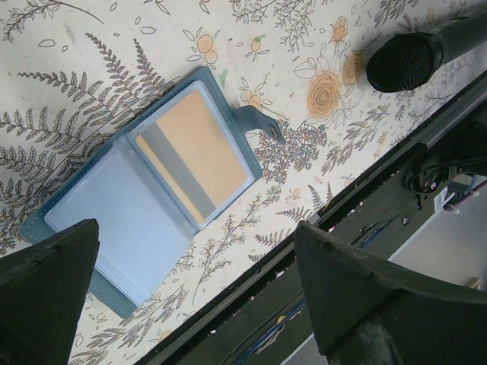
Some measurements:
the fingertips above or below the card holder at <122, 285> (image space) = above
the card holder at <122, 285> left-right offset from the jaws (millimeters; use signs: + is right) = -48
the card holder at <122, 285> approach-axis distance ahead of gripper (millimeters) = 5
